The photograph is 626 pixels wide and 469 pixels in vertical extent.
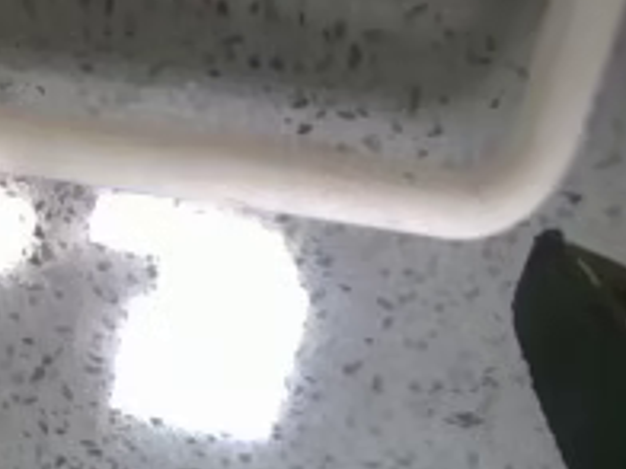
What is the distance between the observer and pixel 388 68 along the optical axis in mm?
208

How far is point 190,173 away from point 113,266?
5.1cm

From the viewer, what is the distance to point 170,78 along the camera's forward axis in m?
0.20

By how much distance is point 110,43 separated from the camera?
199 mm

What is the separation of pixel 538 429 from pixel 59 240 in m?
0.11

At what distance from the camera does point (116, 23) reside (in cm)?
19.8

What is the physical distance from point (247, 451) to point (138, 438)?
0.95 inches

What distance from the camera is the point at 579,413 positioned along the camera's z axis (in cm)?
12.0

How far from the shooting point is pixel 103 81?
0.661 feet

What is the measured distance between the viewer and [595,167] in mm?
219

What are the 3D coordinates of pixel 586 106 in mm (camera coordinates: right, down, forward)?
(40, -19, 173)

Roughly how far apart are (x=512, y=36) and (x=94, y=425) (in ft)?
0.38

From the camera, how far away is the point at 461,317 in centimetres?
22.6

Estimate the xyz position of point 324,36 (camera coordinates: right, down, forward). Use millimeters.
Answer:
(1, -37, 204)

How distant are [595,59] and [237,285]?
82 millimetres

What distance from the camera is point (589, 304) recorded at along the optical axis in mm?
119

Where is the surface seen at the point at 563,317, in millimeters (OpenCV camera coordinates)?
(27, 10, 125)

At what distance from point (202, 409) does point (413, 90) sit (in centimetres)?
7.9
